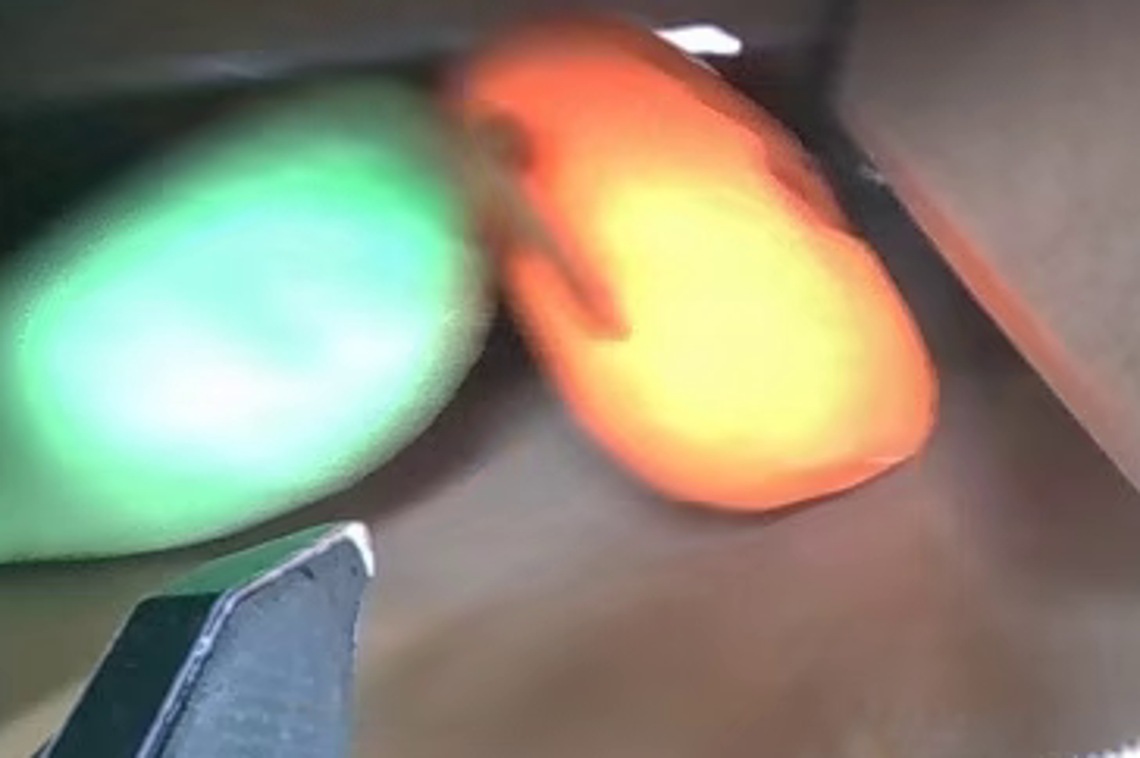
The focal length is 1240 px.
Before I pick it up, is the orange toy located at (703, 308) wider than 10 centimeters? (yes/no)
No.
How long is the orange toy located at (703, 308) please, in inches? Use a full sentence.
Based on the photo, the length of the orange toy located at (703, 308) is estimated at 3.2 inches.
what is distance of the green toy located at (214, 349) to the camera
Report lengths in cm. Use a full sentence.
The estimated depth of the green toy located at (214, 349) from the camera is 16.1 centimeters.
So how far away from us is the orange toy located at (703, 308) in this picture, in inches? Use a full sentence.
The depth of the orange toy located at (703, 308) is 6.6 inches.
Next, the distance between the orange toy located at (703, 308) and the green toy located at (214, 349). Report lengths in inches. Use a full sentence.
The orange toy located at (703, 308) and the green toy located at (214, 349) sit about 2.5 inches from each other.
